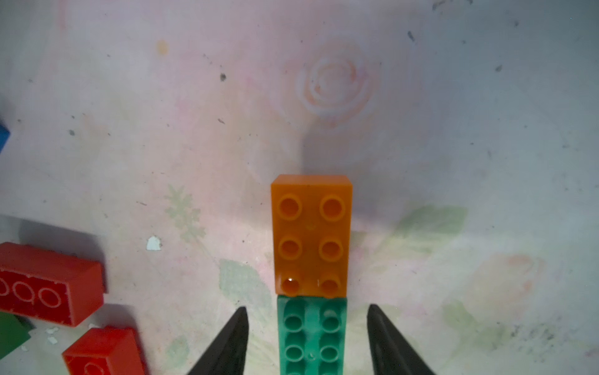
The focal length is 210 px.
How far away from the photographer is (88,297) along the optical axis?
13.5cm

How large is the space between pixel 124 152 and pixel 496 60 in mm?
201

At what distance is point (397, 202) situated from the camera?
0.395 ft

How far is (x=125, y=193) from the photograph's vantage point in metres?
0.130

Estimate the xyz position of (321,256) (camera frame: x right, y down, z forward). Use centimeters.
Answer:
(0.8, 2.4, 8.5)

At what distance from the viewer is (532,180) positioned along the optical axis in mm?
112

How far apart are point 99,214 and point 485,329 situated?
10.29 inches

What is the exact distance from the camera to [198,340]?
157 mm

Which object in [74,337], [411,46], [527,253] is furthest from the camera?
[74,337]

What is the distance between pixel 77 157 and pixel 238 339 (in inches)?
5.49

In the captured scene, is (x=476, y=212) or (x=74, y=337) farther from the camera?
(x=74, y=337)

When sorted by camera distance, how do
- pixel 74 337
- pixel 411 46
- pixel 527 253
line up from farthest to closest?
pixel 74 337 > pixel 527 253 > pixel 411 46

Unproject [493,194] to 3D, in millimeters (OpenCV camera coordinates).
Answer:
(105, 0, 116)

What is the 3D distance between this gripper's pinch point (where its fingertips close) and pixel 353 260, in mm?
50

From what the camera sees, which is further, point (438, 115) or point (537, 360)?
point (537, 360)

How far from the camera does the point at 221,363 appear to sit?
0.065 meters

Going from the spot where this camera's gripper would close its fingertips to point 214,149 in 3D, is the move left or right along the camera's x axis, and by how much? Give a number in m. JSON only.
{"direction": "left", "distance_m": 0.050}

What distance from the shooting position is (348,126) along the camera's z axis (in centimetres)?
11.2

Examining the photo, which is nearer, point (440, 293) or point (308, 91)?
point (308, 91)

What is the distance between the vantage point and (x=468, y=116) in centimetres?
10.7

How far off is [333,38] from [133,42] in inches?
4.01

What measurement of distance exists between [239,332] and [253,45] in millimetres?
121

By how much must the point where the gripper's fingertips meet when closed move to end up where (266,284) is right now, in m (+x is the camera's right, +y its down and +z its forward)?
(-0.025, 0.006, 0.046)

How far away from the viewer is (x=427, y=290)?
13.4 cm

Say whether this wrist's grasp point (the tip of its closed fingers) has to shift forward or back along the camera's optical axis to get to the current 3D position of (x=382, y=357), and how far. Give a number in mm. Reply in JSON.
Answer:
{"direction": "back", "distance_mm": 19}

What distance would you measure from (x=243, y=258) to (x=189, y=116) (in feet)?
0.279

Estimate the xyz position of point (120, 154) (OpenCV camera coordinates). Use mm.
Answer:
(-107, -22, 124)
